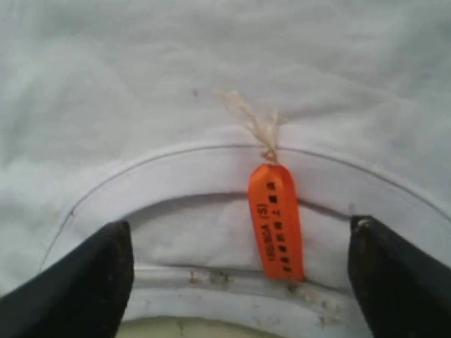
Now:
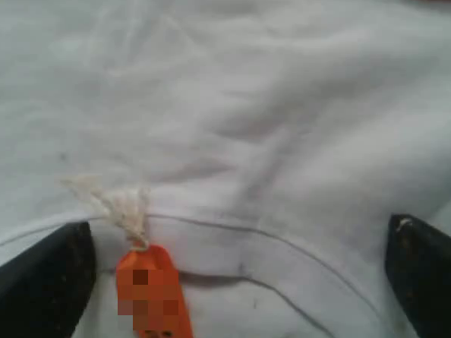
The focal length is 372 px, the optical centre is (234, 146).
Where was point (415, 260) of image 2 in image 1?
on the gripper
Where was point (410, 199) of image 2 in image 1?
out of view
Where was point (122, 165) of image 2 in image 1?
[253, 102]
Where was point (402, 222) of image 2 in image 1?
on the gripper
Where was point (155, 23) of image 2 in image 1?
out of view
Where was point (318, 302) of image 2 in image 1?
[428, 249]
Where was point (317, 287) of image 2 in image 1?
[429, 234]
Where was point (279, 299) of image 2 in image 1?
hidden
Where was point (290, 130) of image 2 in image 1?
[418, 77]
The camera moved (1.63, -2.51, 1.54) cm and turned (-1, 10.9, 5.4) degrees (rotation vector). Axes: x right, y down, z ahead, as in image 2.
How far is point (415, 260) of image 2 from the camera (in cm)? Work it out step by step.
In image 1: it moves with the camera, so can't triangulate
Depth ≈ 10.2 cm
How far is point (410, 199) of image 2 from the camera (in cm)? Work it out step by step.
In image 1: out of view, so can't triangulate
Depth ≈ 12.3 cm
